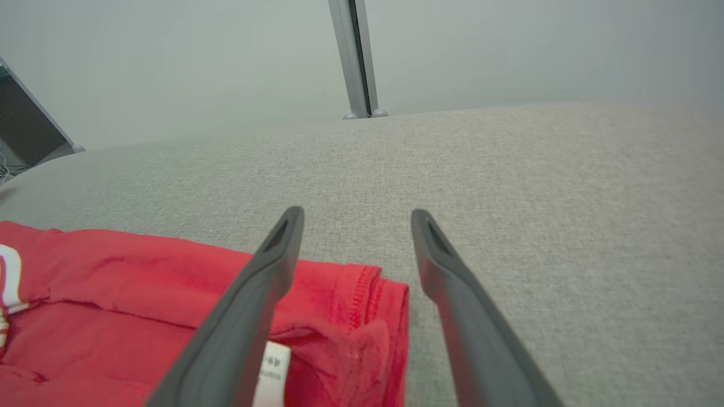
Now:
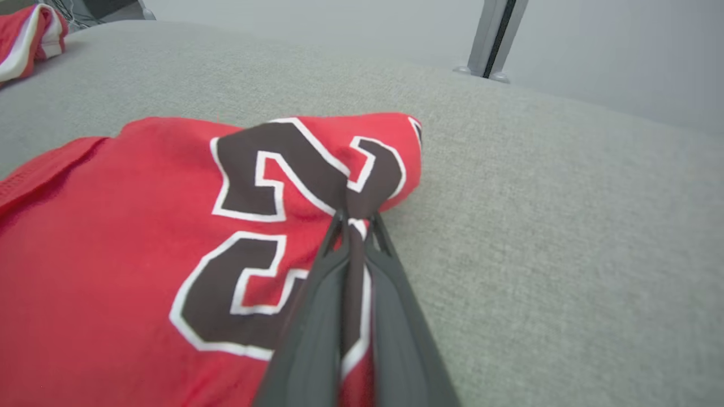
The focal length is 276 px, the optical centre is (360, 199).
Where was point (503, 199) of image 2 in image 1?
[320, 198]
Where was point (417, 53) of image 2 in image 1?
[311, 115]
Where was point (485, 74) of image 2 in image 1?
[368, 114]
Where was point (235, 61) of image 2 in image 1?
[138, 165]
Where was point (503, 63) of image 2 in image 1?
[376, 103]
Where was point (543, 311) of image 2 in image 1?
[334, 257]
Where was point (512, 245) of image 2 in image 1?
[320, 224]
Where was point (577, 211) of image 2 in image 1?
[370, 189]
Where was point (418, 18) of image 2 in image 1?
[300, 89]
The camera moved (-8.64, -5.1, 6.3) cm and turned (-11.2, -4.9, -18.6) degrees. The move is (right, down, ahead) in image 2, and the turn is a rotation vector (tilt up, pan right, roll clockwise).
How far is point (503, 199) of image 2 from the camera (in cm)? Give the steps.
In image 1: (320, 198)
Lens distortion: small
Without the rotation = (320, 198) rotated by (11.2, 4.9, 18.6) degrees = (354, 135)
Shift in x = 354 - 503 = -149 px
Pixels from centre = 354 - 360 = -6 px
Depth = (focal length × move right - pixels from centre × move ahead) / shift = (276 × (-8.64) - (-6) × 6.3) / (-149) = (-2384.64 - (-37.8)) / (-149) = -2346.84 / (-149) = 15.8 cm
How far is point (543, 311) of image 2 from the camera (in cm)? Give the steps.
In image 1: (334, 257)
Lens distortion: small
Without the rotation = (334, 257) rotated by (11.2, 4.9, 18.6) degrees = (349, 196)
Shift in x = 349 - 543 = -194 px
Pixels from centre = 349 - 360 = -11 px
Depth = (focal length × move right - pixels from centre × move ahead) / shift = (276 × (-8.64) - (-11) × 6.3) / (-194) = (-2384.64 - (-69.3)) / (-194) = -2315.34 / (-194) = 11.9 cm
